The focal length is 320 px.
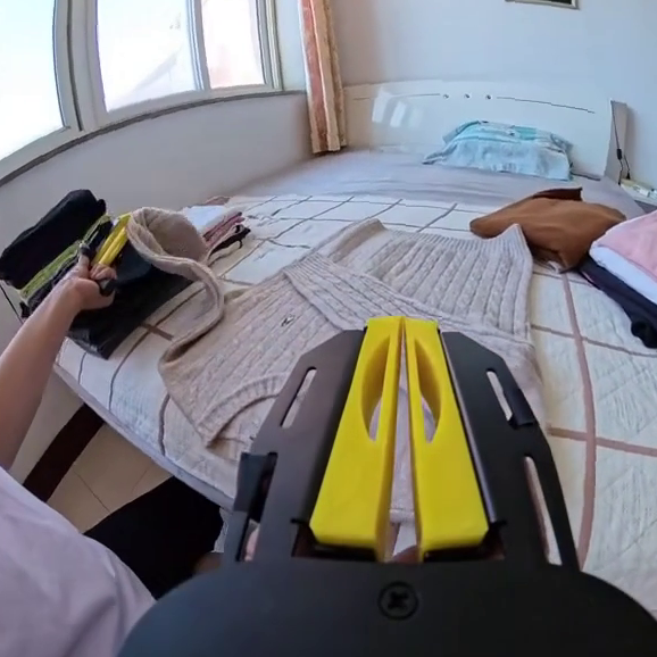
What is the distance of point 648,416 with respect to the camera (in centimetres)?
25.8

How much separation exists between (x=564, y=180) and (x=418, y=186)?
0.918m

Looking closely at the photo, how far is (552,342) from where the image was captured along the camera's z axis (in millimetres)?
411

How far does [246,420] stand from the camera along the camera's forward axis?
409 millimetres

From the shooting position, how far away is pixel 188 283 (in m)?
0.796

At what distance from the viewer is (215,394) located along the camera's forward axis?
44.7 cm

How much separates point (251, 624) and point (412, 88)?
2.698m

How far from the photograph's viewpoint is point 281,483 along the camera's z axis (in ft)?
0.223

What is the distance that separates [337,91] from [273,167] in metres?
0.812

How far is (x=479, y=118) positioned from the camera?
70.41 inches

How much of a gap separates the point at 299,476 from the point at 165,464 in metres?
0.554

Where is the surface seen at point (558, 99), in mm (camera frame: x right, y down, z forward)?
(1381, -1593, 1428)

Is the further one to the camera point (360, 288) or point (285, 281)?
point (285, 281)

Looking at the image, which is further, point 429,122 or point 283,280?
point 429,122

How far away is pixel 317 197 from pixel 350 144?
1.443 m

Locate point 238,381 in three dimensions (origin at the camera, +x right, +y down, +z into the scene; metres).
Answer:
(-0.133, 0.073, 0.457)

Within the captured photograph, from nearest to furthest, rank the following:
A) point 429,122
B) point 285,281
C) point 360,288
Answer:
1. point 360,288
2. point 285,281
3. point 429,122

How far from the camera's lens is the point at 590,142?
142.3 cm

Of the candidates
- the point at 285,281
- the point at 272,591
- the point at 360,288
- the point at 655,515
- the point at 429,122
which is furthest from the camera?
the point at 429,122

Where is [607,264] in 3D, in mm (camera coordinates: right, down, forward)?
(548, -150, 470)

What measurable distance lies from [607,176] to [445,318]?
7.082 feet

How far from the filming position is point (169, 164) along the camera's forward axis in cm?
144.7
